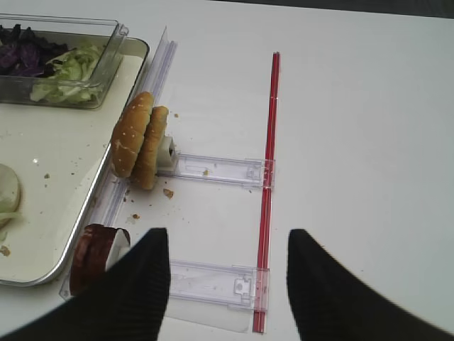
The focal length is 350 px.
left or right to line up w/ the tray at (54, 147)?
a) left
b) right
a)
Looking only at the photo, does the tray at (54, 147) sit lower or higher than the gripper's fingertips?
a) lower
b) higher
b)
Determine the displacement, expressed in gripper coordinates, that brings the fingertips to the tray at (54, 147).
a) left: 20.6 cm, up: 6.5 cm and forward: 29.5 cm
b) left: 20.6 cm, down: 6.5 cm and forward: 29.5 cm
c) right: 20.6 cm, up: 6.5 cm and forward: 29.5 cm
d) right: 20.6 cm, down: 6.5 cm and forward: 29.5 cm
b)
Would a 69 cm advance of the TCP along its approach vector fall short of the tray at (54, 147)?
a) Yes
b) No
b)
